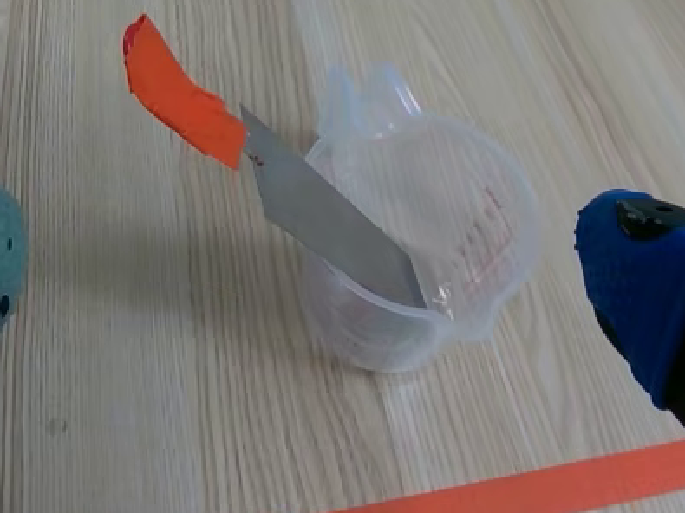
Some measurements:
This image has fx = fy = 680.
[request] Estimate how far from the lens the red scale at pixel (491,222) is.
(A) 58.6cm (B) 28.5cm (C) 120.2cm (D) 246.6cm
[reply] (B)
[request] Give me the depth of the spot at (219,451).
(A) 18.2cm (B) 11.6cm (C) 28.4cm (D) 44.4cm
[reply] (C)
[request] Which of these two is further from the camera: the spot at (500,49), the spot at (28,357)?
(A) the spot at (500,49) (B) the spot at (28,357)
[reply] (A)
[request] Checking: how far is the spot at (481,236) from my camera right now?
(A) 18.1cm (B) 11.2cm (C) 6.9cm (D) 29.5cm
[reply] (D)
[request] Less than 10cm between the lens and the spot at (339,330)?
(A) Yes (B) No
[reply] (B)
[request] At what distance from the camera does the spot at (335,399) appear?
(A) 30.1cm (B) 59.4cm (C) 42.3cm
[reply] (A)
